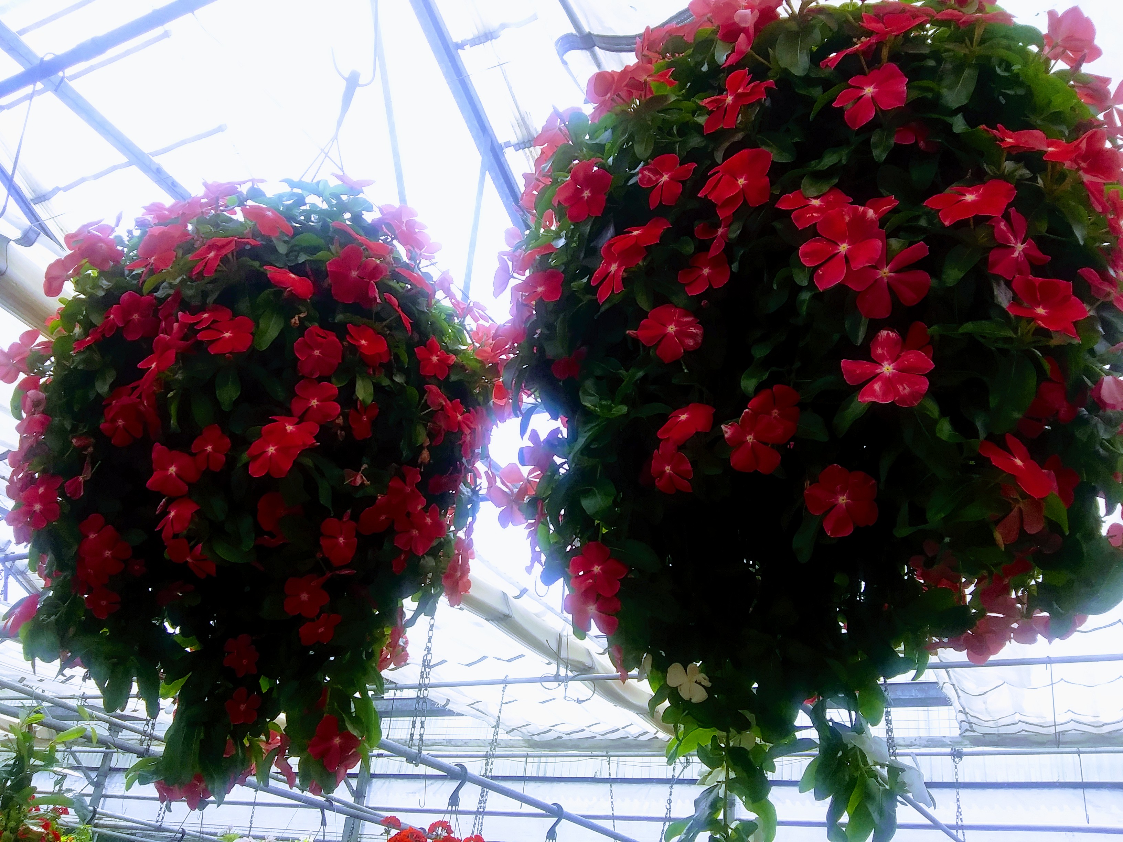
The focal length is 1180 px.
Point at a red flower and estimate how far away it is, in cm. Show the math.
Position in the image: (973, 201)
Endpoints: (926, 207), (1016, 192)
Span in pixels = √((1016 - 926)² + (207 - 192)²) = 91 px
Physical span ≈ 4.7 cm
Depth = focal length · physical span / span in pixels = 1180 · 4.7 / 91 = 60.9 cm
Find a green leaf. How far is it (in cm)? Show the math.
Position in the image: (1012, 392)
Endpoints: (999, 431), (1023, 354)
Span in pixels = √((1023 - 999)² + (431 - 354)²) = 81 px
Physical span ≈ 4.0 cm
Depth = focal length · physical span / span in pixels = 1180 · 4.0 / 81 = 58.3 cm
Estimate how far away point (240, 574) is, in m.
0.826
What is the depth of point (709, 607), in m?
0.664
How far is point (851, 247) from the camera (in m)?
0.595
